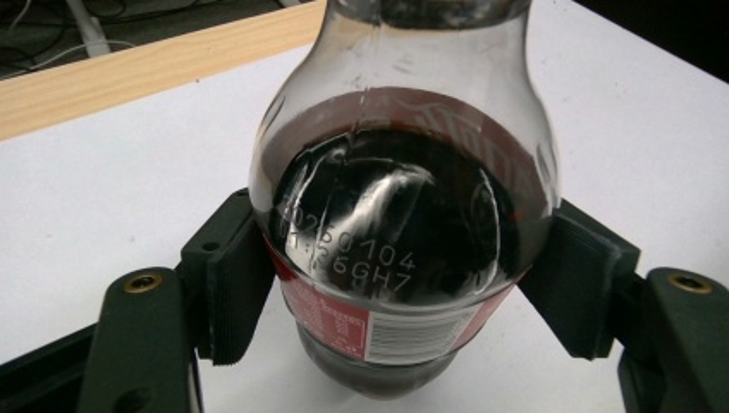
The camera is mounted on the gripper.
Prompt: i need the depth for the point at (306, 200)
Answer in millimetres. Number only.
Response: 72

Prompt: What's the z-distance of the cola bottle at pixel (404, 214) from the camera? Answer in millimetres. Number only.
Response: 67

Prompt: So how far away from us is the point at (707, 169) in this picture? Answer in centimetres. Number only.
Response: 26.9

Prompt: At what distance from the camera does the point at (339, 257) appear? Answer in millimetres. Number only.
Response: 70

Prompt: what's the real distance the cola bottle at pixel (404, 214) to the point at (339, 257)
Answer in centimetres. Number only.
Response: 1.5

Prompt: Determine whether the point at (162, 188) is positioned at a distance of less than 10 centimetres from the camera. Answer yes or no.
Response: no

